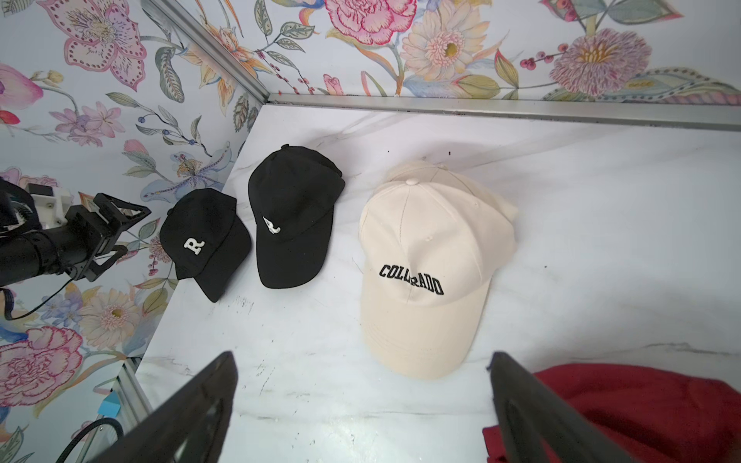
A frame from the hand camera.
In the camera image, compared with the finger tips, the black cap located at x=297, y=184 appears higher.
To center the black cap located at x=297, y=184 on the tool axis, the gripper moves 10.7 centimeters to the left and 4.7 centimeters down.
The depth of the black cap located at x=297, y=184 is 41.5 centimeters.
